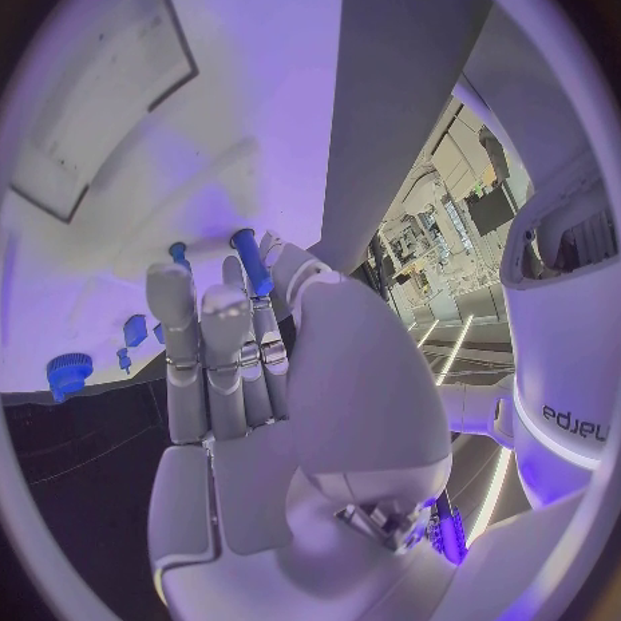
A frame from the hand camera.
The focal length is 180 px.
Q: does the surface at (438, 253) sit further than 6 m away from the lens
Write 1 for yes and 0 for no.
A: 0
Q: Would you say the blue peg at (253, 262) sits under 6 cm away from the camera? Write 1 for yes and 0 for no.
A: 0
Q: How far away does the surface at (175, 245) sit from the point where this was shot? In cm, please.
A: about 9.6 cm
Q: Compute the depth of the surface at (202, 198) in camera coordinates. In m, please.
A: about 0.086 m
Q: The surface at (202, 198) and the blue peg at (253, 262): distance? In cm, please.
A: about 4.8 cm
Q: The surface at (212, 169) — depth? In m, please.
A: about 0.076 m
